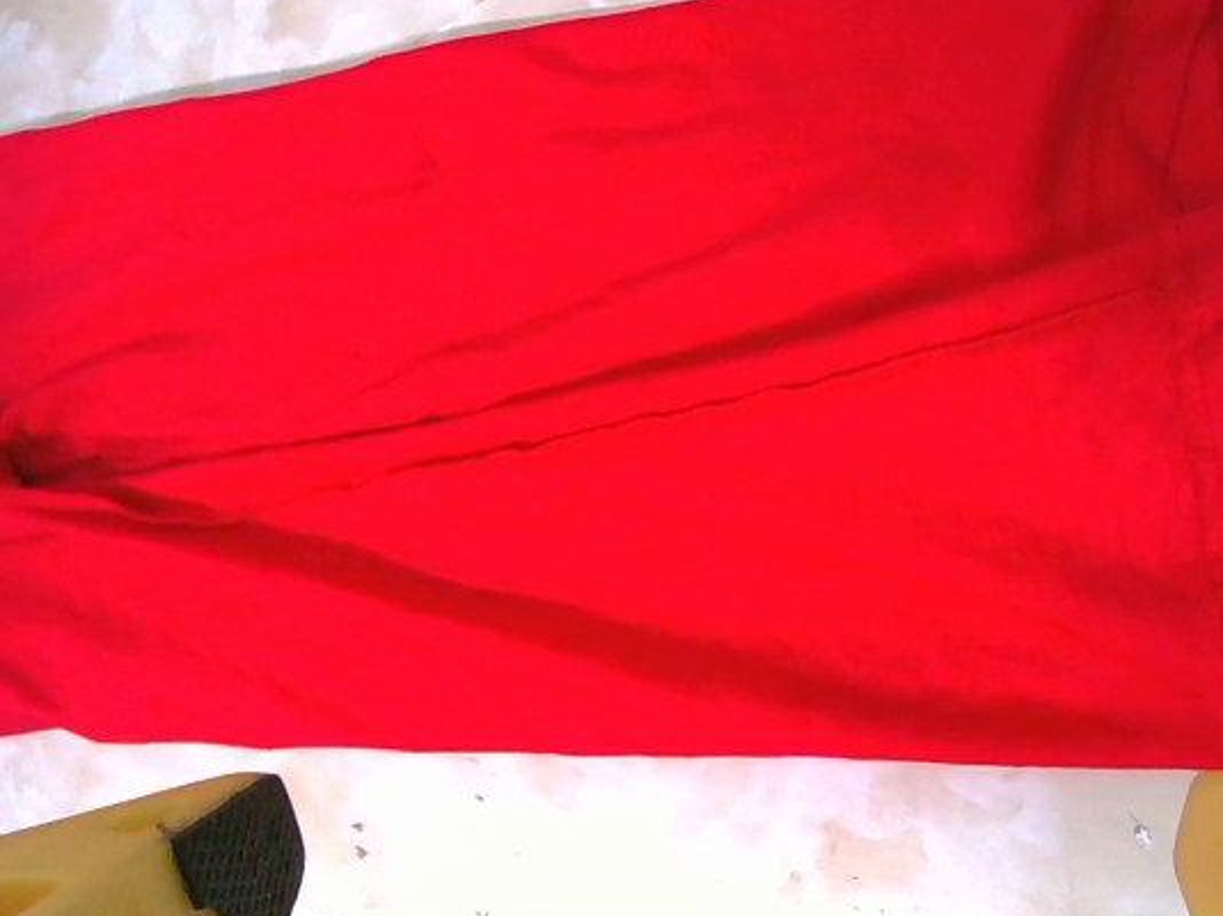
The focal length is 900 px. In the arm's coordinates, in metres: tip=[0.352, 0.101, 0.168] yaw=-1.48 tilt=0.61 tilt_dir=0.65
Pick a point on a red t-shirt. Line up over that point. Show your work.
Red t-shirt: at (690, 427)
Spot straight below the gripper: (935, 644)
Gap right in the image ≈ -0.067 m
Gap up in the image ≈ 0.059 m
Image right, in the arm's axes = (cos(yaw), sin(yaw)) = (cos(-1.48), sin(-1.48)) = (0.091, -0.996)
Image up, in the arm's axes = (-sin(yaw), cos(yaw)) = (0.996, 0.091)
Move = gap right × image right + gap up × image up = -0.067 × (0.091, -0.996) + 0.059 × (0.996, 0.091) = (0.053, 0.072) m
Goal = tip + move = (0.352, 0.101) + (0.053, 0.072) = (0.405, 0.173) m
Distance to move = √(0.053² + 0.072²) = 0.089 m
Lined up to begin with (within 0.02 m)? 0.089 ≥ 0.02, so no
